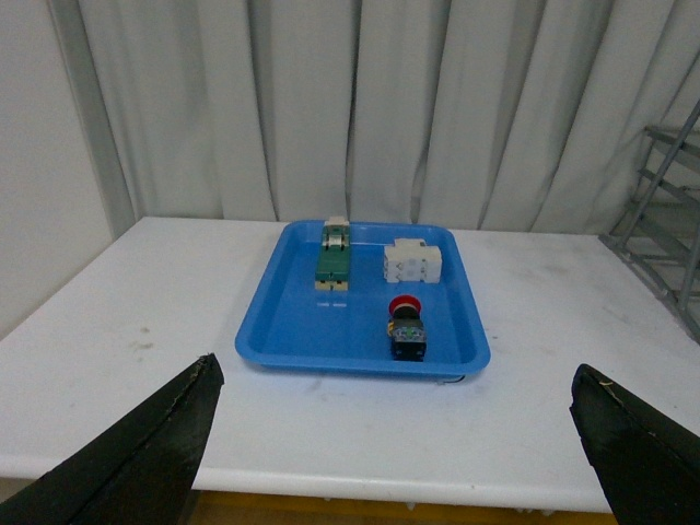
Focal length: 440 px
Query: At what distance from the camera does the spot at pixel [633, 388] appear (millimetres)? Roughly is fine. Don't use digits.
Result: four hundred fifty millimetres
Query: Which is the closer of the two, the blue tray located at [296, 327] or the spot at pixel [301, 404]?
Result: the spot at pixel [301, 404]
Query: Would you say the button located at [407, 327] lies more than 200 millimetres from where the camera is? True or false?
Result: true
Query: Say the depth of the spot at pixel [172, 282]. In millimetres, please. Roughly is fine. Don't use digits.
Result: six hundred millimetres
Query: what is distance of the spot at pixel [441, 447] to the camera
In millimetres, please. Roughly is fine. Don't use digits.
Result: three hundred eighty-seven millimetres
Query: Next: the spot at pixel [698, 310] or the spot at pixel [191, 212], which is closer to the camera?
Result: the spot at pixel [698, 310]
